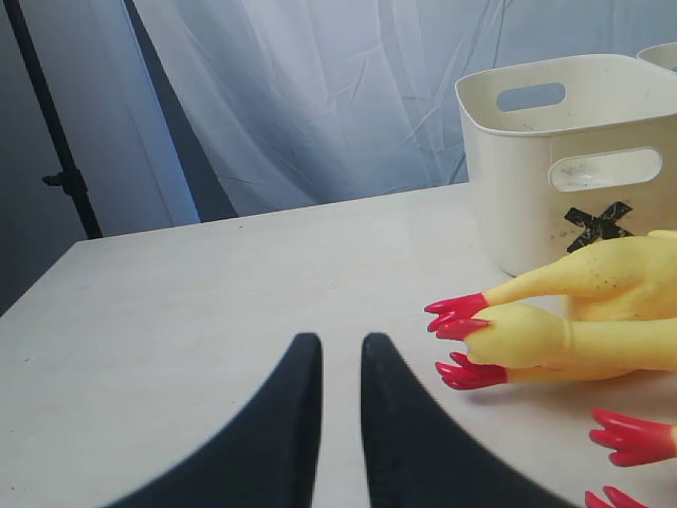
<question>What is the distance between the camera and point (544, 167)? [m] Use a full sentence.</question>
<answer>The distance between the lens and point (544, 167) is 0.401 metres.</answer>
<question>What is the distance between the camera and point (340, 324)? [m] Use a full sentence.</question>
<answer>The distance between the lens and point (340, 324) is 0.464 metres.</answer>
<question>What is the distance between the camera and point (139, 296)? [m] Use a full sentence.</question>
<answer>The distance between the lens and point (139, 296) is 0.572 metres.</answer>
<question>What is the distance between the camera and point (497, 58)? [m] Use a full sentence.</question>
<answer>The distance between the lens and point (497, 58) is 0.743 metres.</answer>
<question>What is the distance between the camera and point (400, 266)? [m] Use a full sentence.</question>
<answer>The distance between the lens and point (400, 266) is 0.533 metres.</answer>
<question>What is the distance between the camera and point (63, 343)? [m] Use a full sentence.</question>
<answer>The distance between the lens and point (63, 343) is 0.517 metres.</answer>
